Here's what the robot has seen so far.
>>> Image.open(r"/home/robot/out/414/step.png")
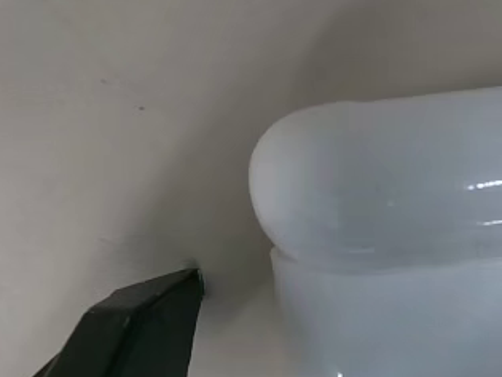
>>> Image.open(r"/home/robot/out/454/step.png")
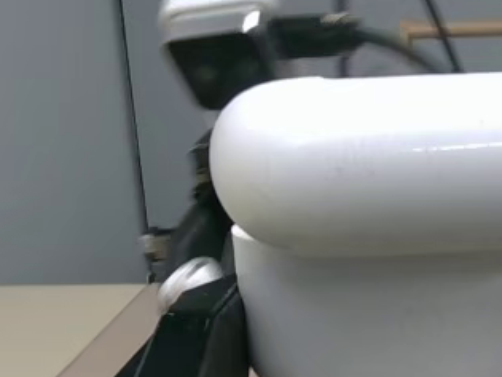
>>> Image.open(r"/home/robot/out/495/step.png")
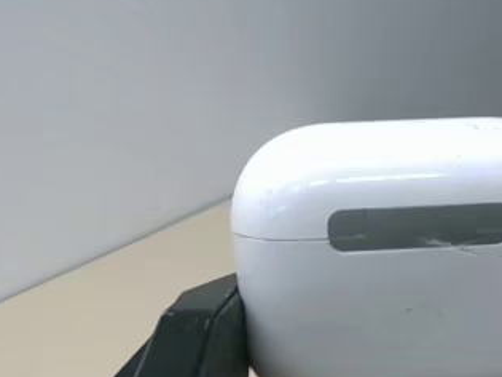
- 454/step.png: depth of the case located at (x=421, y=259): 8.3 cm
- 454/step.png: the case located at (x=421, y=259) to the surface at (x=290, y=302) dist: 1.9 cm
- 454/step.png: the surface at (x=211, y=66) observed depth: 23.1 cm
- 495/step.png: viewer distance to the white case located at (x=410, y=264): 8.1 cm
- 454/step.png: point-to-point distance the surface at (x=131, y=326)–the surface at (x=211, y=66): 45.2 cm
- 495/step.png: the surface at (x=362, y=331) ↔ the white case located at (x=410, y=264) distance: 1.1 cm
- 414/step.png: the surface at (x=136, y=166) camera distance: 9.7 cm
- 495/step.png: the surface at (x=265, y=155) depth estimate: 8.6 cm
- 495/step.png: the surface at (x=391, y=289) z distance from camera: 8.2 cm
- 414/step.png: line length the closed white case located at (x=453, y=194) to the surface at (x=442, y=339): 2.2 cm
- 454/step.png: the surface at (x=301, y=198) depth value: 7.4 cm
